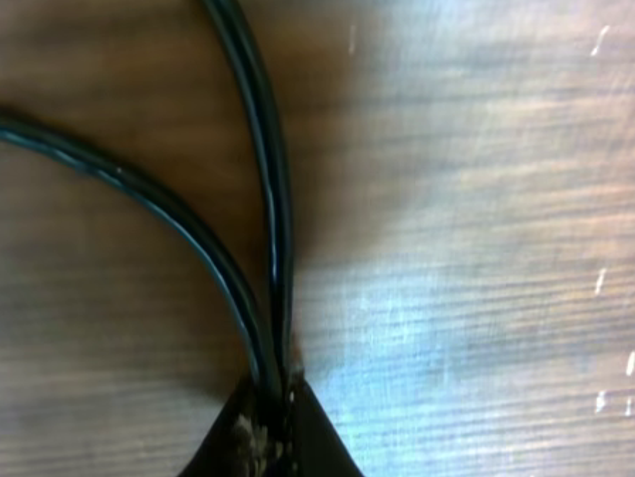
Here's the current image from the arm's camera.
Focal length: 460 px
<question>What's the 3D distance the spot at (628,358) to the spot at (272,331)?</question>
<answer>7.4 centimeters</answer>
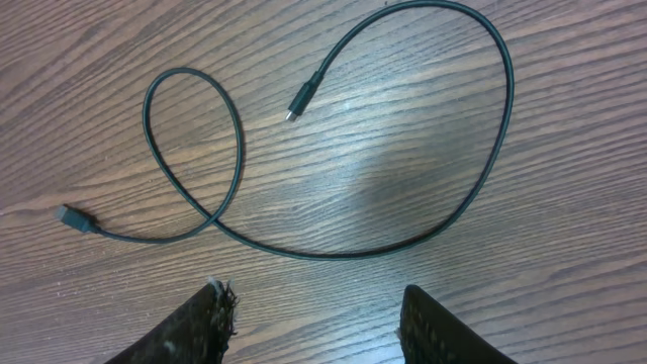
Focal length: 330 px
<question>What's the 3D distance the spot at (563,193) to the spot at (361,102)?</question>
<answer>15.2 centimeters</answer>
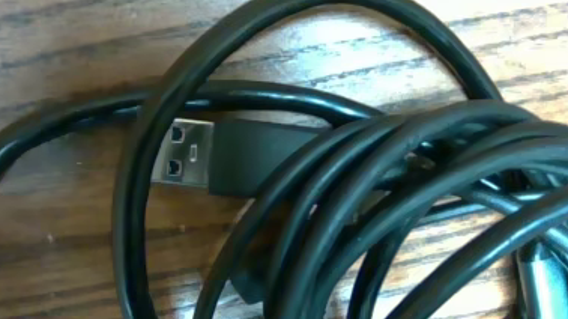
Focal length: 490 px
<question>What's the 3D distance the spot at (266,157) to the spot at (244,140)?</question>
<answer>0.5 centimeters</answer>
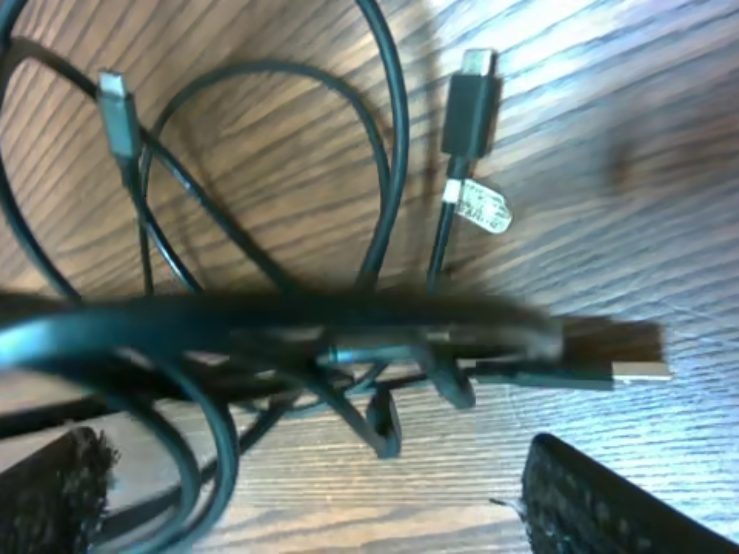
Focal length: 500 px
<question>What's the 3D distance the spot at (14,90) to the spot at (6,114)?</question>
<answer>1.6 centimeters</answer>
